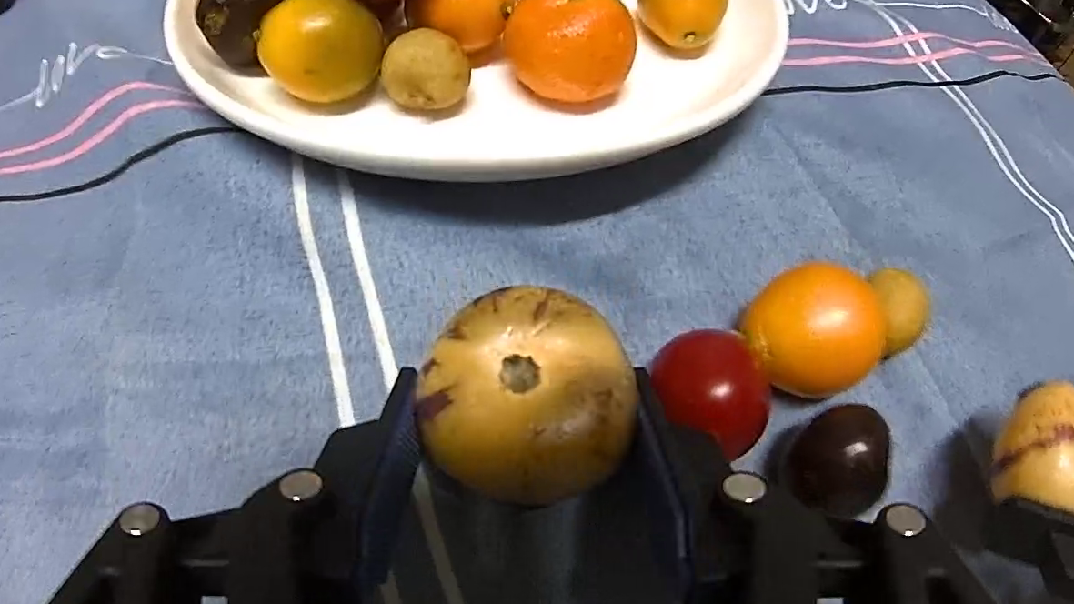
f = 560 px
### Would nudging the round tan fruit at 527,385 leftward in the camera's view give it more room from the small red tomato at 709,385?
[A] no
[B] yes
B

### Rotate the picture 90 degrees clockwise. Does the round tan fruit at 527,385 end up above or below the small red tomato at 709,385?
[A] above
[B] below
A

